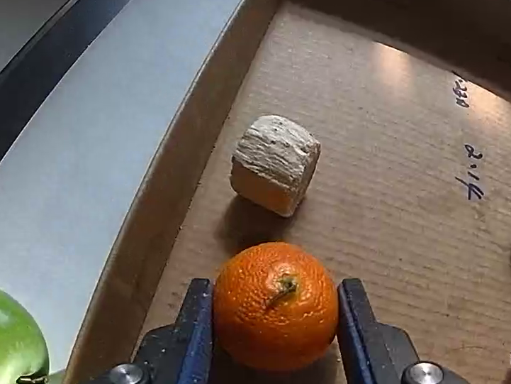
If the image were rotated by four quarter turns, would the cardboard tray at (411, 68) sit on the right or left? right
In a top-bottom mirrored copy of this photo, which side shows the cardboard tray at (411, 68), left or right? right
